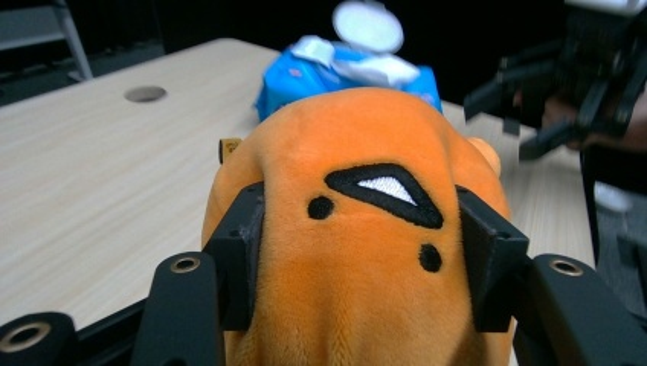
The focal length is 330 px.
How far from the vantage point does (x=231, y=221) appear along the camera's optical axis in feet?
0.245

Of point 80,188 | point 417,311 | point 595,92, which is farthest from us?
point 80,188

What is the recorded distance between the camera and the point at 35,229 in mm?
248

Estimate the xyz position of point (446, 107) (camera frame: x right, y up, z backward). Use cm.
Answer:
(17.8, 11.0, -48.1)

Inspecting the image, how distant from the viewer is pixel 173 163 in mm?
323

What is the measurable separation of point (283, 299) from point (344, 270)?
0.015 metres

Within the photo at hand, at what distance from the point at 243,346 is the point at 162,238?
8.14 inches

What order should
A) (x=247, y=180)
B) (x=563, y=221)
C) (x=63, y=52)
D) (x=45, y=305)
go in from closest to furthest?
(x=247, y=180) < (x=45, y=305) < (x=563, y=221) < (x=63, y=52)

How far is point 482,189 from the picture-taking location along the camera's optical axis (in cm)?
10.4

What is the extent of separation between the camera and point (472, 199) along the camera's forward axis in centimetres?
8.8

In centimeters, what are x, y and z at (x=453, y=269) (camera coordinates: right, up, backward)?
(3.1, -2.0, -7.9)

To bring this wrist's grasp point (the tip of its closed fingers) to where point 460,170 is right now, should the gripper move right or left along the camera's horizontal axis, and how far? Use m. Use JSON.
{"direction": "right", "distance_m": 0.034}

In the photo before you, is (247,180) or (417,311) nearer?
(417,311)

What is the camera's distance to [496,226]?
0.074 m

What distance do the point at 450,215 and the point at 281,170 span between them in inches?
1.76

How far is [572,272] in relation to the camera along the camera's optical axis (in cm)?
6.5

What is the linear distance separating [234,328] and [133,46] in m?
2.714

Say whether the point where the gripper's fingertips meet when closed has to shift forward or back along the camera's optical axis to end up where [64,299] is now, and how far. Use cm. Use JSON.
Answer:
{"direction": "forward", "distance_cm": 9.5}

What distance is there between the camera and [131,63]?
205.9 centimetres

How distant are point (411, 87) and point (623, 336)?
34.2cm

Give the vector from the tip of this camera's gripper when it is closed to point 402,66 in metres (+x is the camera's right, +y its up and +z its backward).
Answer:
(0.081, 0.143, -0.268)

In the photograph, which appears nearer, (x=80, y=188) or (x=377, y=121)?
(x=377, y=121)

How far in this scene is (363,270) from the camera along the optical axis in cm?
7.6

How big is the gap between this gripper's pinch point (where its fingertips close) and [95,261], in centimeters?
21.3

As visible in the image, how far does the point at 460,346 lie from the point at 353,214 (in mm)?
38

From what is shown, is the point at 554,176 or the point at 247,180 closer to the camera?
the point at 247,180

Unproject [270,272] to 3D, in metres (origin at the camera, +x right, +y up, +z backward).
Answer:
(-0.012, -0.021, -0.077)
